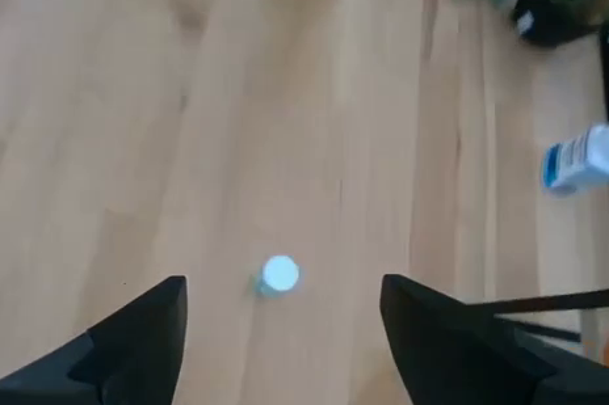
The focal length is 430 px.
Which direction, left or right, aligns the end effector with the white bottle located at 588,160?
Right for the white bottle located at 588,160.

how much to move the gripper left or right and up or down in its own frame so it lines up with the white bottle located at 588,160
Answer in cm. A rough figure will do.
Move 32 centimetres to the right and 3 centimetres down.

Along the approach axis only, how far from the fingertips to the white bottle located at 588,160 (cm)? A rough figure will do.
Close to 31 centimetres.

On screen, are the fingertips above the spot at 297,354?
Yes.

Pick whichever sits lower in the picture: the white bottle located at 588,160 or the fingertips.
In the picture, the fingertips appear lower than the white bottle located at 588,160.

